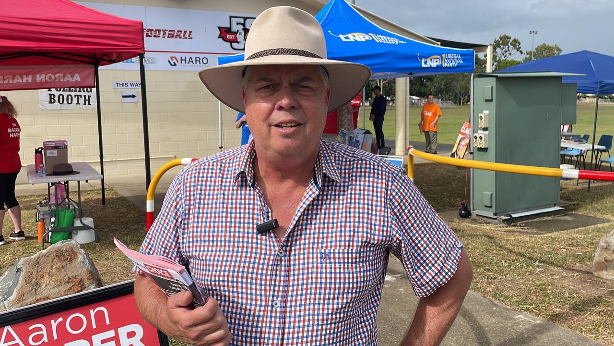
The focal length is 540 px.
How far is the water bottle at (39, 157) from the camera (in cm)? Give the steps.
Edge pixels: (37, 147), (38, 169)
Actual size ~ 30.8 cm
Apparent size = sqrt((38 - 37)**2 + (169 - 147)**2) = 22 px
Depth = focal length * actual size / apparent size = 540 * 30.8 / 22 = 756.0 cm
